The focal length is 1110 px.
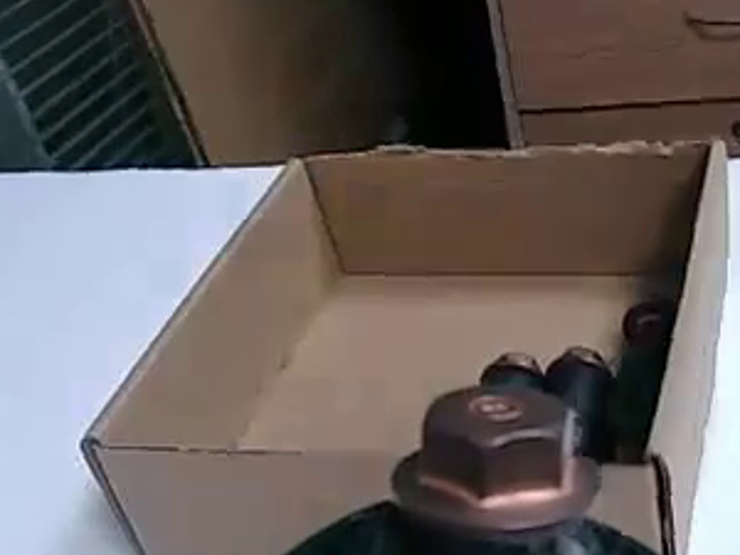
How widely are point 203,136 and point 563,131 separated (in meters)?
0.39

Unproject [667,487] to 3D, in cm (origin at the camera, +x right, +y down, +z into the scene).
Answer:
(6.7, 4.7, 24.2)

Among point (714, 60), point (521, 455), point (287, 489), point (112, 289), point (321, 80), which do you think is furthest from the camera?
point (321, 80)

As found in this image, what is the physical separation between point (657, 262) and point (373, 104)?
1.23 metres

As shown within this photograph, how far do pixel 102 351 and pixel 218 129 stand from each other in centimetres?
84.4

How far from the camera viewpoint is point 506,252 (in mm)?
401

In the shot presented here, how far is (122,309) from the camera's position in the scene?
0.48 m

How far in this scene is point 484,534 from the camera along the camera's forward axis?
11.5 centimetres

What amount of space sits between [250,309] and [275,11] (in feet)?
3.44

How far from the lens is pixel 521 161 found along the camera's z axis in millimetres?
382

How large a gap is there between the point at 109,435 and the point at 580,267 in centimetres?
17.5

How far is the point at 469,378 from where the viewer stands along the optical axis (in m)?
0.37

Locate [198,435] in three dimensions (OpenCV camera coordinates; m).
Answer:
(-0.051, 0.047, 0.340)

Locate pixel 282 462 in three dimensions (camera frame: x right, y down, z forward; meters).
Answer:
(-0.021, 0.045, 0.272)

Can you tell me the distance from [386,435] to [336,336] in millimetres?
65

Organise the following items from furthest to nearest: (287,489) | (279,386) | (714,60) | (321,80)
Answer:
(321,80) > (714,60) > (279,386) > (287,489)

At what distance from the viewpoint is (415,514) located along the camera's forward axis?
0.393ft

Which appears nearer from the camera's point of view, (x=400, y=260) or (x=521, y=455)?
(x=521, y=455)

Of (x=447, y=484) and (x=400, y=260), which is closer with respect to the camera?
(x=447, y=484)

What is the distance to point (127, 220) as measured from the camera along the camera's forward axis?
557 mm

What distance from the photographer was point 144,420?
316 millimetres

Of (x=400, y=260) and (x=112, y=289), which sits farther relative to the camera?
(x=112, y=289)

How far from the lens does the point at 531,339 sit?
0.39m
